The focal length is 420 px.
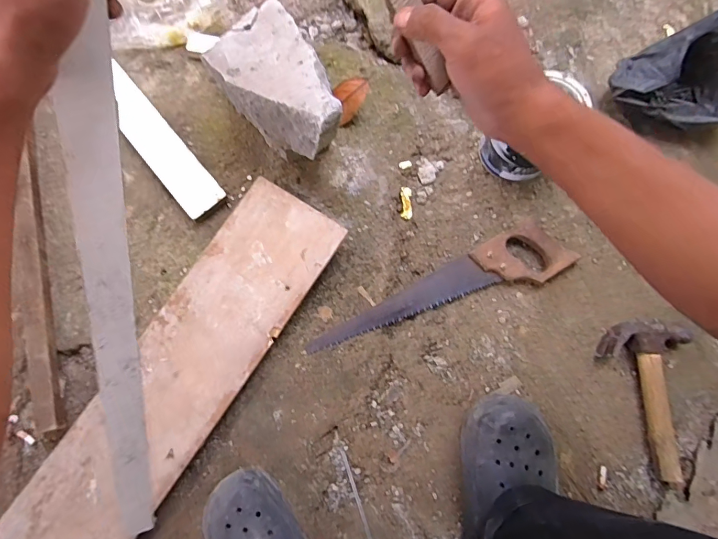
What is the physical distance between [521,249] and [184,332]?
54.0 cm

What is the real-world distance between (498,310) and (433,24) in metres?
0.480

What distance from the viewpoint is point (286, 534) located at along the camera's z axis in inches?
20.39

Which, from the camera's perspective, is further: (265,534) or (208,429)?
(208,429)

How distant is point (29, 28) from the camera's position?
179 mm

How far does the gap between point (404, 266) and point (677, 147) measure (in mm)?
499

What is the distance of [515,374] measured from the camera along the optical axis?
652 millimetres

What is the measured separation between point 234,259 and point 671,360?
26.29 inches

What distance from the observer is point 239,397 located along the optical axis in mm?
610

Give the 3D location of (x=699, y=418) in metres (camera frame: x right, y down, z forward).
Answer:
(0.489, 0.215, 0.657)

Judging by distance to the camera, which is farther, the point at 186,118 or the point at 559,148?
the point at 186,118

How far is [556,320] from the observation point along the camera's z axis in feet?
2.224

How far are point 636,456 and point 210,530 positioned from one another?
60.1 cm

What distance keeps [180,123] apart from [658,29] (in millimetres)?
862

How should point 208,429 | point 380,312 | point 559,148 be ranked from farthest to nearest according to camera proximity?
point 380,312 → point 208,429 → point 559,148

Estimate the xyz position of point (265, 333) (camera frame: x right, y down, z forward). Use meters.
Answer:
(-0.137, 0.093, 0.599)

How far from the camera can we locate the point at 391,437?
62.6cm

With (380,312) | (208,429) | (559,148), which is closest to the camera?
(559,148)

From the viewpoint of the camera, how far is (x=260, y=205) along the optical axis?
641 mm

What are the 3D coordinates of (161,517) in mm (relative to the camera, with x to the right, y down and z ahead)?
(-283, 352, 572)

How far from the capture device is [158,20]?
27.54 inches

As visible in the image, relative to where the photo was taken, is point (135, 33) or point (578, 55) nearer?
point (135, 33)

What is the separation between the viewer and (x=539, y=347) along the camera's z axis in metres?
0.664
